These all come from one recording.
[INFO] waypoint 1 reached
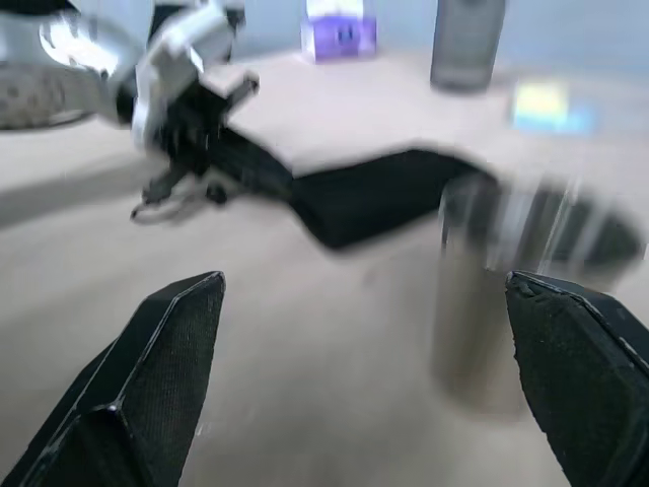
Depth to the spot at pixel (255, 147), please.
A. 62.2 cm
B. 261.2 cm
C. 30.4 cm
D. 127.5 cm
C
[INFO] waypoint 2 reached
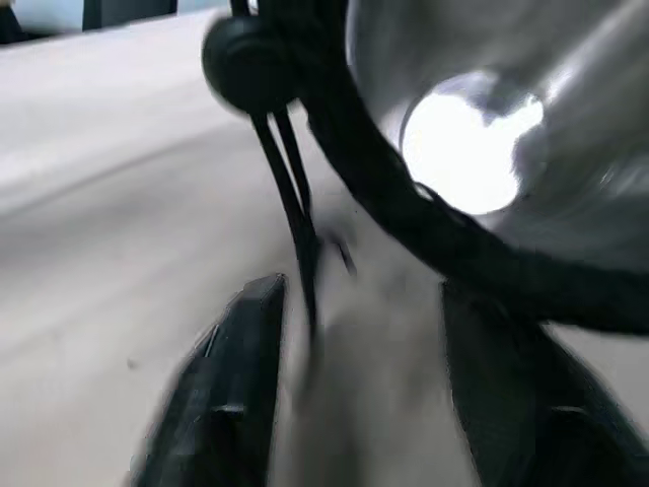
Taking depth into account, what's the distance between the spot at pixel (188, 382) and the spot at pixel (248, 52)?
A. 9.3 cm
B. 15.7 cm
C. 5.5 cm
C
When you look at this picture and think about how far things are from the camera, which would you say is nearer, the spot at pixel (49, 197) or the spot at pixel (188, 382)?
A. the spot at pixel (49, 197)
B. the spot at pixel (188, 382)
B
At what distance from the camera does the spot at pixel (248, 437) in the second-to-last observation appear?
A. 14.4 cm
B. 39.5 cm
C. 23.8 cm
A
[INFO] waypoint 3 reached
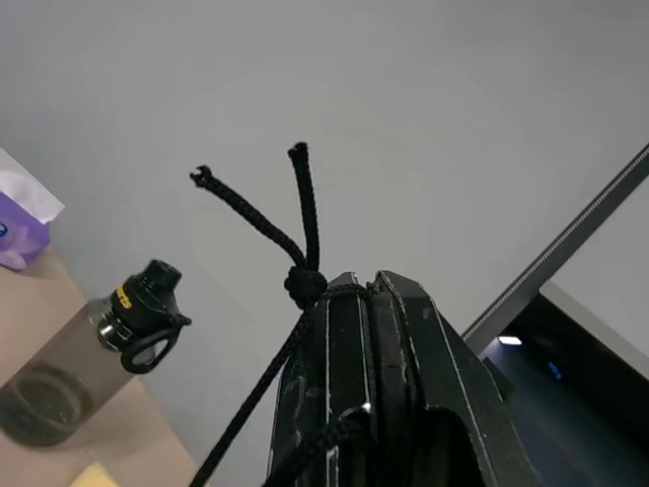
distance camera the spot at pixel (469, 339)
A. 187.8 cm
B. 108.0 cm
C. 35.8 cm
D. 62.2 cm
D
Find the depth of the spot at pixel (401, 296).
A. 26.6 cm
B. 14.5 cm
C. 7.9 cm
C
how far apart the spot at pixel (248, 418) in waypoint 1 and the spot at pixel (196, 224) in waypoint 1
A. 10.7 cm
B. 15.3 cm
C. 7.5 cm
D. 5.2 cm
B
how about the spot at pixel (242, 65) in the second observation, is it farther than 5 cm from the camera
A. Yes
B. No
A
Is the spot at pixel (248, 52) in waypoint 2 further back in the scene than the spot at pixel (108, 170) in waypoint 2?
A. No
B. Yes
A
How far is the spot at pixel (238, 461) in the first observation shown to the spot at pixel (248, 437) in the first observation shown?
0.9 cm
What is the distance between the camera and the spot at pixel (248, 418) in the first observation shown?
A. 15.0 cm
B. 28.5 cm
A
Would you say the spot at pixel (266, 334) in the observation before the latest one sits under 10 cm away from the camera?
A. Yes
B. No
A
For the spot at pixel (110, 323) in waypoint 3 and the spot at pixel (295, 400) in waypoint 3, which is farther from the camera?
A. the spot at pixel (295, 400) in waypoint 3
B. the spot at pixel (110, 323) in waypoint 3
B
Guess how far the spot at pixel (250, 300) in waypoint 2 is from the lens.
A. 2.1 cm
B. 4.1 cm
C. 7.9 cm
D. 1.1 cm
C
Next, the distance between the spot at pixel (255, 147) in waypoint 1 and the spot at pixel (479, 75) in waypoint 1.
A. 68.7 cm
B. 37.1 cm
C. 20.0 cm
B
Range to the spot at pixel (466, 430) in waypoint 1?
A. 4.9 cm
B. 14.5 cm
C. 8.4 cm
B
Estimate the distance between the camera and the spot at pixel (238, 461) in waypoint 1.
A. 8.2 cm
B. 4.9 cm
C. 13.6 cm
C
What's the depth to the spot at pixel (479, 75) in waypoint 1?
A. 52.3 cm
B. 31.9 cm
A
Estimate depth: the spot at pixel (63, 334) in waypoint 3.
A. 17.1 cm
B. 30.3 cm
B
